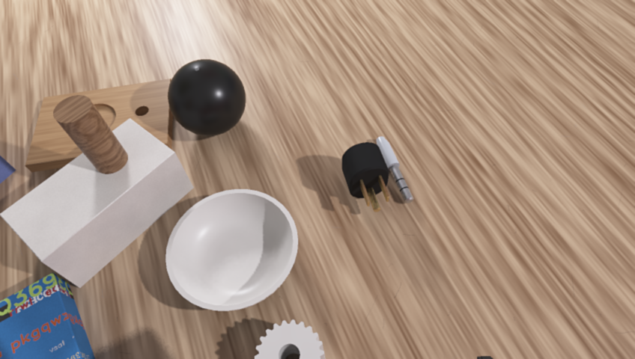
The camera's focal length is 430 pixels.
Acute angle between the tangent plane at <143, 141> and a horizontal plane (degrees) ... 0°
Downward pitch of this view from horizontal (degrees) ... 56°
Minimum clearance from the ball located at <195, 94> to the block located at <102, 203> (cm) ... 2.5 centimeters
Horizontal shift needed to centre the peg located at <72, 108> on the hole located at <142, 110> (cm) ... 7.6 centimeters
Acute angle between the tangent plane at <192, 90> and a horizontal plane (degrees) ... 35°
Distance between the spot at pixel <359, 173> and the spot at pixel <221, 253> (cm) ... 10.3 centimeters
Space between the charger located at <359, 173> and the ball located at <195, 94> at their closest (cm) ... 8.6 centimeters
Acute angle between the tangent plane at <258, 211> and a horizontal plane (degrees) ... 50°
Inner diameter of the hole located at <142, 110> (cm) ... 1.1 centimeters
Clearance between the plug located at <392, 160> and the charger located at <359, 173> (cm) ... 0.7 centimeters
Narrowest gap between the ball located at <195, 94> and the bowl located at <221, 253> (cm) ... 5.3 centimeters
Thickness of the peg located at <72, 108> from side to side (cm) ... 2.1 centimeters
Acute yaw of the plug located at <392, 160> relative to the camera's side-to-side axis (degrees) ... 74°
